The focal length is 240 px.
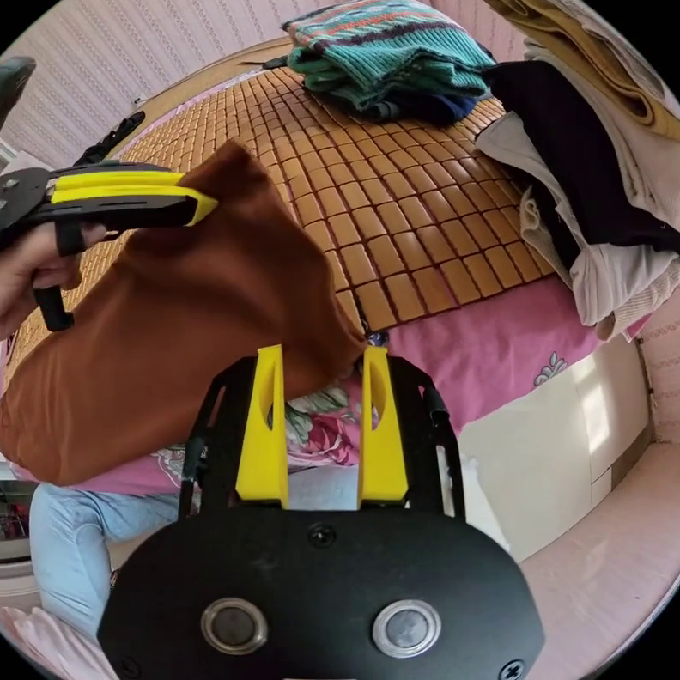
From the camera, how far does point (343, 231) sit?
242 mm

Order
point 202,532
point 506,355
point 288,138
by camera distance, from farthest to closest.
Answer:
point 288,138 > point 506,355 > point 202,532

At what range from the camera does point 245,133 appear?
13.37 inches

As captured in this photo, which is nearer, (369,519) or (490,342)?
(369,519)

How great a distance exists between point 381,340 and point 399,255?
8.8 centimetres

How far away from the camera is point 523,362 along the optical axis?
7.92 inches

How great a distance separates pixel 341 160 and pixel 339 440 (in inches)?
13.49

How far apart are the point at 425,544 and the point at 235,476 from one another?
5.3 cm

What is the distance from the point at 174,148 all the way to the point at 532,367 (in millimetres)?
800

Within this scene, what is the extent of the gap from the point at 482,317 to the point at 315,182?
0.25 m

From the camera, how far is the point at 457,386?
8.04 inches

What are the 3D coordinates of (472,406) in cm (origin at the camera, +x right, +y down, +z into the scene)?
(13.0, 6.4, 21.0)

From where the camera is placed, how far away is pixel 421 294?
0.710 ft

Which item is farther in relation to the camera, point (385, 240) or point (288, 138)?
point (288, 138)

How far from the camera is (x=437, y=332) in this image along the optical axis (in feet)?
0.69

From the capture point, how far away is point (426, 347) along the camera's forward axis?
20.9 centimetres

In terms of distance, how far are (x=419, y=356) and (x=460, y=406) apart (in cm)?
6.5

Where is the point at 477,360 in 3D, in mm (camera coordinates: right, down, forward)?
(128, 18, 203)

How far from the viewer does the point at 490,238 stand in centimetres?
21.9

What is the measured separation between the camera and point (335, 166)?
27.1cm

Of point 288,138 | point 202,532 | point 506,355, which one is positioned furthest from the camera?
point 288,138

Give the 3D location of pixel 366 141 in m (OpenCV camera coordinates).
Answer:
(0.043, -0.288, 0.280)

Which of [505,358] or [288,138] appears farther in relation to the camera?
[288,138]
